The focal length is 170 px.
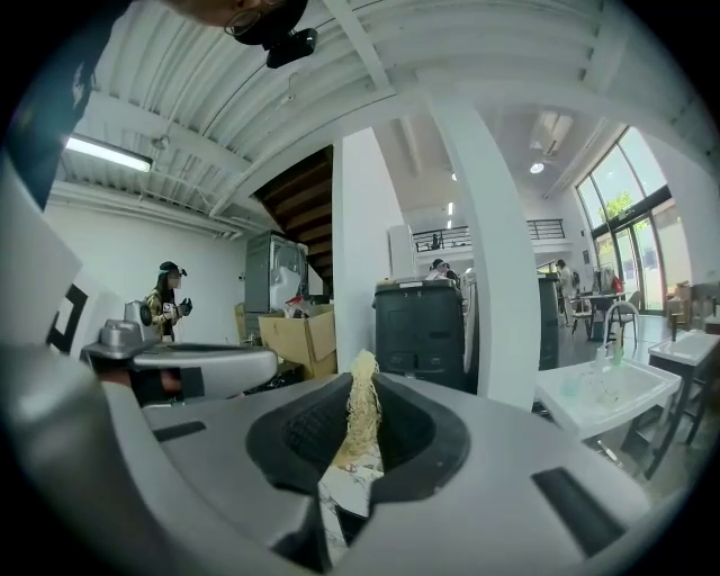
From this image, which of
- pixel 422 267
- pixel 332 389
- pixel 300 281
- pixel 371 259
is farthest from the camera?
pixel 422 267

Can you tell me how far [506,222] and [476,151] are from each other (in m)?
0.379

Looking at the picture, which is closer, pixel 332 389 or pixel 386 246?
pixel 332 389

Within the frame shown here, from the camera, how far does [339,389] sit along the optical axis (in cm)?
8.8

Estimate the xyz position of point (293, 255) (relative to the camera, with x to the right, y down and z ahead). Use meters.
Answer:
(-0.772, -0.380, 1.814)

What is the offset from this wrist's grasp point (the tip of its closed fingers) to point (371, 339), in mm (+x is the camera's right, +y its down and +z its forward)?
(91, 367, 1300)

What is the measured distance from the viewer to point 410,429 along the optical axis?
6.9 cm

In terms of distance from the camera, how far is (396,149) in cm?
270.3

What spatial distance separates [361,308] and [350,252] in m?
0.426

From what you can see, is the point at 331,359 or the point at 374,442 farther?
the point at 331,359

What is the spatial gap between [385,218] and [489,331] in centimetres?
200.0

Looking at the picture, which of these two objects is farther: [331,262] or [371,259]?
[331,262]

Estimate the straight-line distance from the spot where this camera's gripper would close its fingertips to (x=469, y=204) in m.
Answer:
0.849

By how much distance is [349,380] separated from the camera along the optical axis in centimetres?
9.9

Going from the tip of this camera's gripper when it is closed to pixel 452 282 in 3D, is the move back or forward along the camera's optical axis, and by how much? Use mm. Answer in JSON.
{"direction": "forward", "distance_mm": 790}

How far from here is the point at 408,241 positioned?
2.058 m

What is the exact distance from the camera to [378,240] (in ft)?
5.917

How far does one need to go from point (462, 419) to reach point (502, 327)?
0.682m

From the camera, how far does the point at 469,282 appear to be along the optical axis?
1234 millimetres

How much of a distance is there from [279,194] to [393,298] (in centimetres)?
201.8

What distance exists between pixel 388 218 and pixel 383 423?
2548 mm

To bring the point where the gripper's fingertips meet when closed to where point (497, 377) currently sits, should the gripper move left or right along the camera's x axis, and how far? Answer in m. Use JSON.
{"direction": "right", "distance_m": 0.532}

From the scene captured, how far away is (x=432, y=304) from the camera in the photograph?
0.941 metres

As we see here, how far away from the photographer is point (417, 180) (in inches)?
147.03

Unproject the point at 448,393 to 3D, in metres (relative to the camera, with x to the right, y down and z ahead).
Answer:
(0.044, 0.052, 0.073)

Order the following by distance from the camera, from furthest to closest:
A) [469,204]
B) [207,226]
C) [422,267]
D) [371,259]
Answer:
[422,267] → [207,226] → [371,259] → [469,204]

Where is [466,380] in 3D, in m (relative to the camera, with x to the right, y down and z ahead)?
(0.687, 0.601, 0.940)
